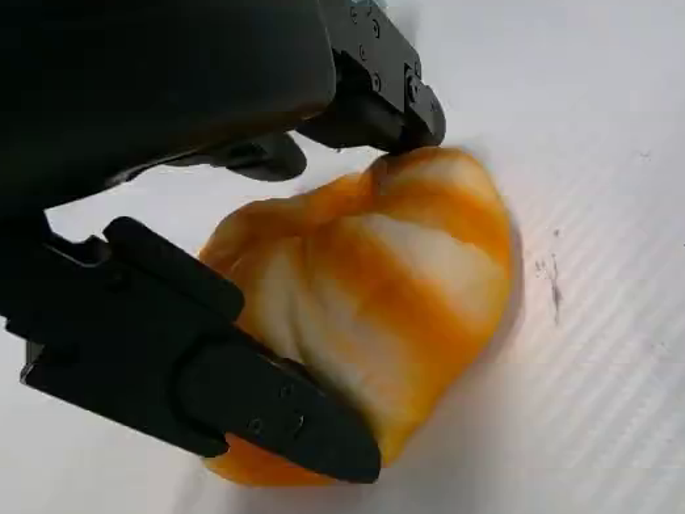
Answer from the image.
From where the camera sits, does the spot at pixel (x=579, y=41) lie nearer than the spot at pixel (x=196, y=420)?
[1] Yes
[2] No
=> 2
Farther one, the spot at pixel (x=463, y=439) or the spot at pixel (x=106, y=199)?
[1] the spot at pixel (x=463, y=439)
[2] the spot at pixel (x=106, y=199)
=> 2
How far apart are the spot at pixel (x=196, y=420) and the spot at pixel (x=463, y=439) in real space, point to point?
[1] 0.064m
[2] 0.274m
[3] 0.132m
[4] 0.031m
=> 1
